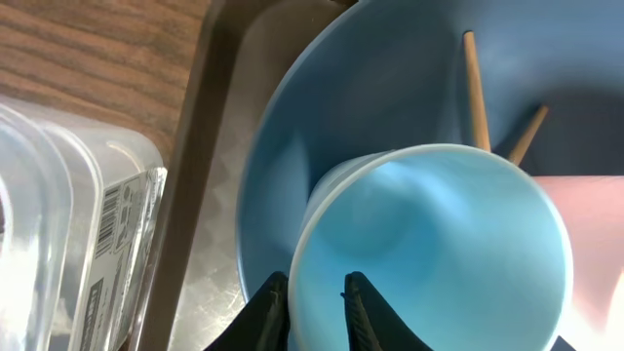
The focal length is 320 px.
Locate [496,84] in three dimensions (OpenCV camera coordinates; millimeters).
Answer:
(92, -46, 158)

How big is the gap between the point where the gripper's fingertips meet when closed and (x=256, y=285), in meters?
0.035

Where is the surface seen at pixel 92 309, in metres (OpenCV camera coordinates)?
(-0.073, 0.044, 0.103)

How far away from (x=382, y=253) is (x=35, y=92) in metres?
0.183

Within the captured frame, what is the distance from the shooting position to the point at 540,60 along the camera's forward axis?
153 millimetres

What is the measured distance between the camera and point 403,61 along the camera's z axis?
14.4cm

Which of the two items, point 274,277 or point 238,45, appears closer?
point 274,277

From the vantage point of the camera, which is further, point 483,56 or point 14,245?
point 483,56

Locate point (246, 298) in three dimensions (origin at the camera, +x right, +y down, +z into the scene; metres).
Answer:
(-0.025, 0.045, 0.116)

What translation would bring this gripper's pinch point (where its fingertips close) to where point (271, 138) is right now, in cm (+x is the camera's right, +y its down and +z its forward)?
(-1.6, -4.8, 2.9)

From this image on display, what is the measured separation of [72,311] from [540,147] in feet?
0.692

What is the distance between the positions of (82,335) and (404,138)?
0.497 ft

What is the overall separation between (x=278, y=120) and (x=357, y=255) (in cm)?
8.1

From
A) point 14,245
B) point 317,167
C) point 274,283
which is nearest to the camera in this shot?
point 14,245

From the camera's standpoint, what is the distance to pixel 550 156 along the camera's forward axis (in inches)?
6.60

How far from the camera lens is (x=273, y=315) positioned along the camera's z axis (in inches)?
2.72

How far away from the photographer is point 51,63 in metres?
0.146

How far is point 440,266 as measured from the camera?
136 mm

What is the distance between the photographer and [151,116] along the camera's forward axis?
15.3 cm

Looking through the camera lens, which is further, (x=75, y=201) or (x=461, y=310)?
(x=461, y=310)

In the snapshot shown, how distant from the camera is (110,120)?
0.496 ft

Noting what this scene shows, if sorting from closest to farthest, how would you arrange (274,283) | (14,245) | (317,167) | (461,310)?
(14,245) < (274,283) < (461,310) < (317,167)

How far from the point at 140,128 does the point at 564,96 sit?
212 mm

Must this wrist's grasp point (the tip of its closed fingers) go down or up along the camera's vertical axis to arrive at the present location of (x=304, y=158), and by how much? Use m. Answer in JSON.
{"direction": "up", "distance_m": 0.042}

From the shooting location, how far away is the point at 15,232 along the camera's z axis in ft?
0.200

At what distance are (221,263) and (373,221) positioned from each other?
0.082m

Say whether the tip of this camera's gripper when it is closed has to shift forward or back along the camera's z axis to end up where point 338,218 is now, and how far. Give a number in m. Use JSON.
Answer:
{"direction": "forward", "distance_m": 0.061}
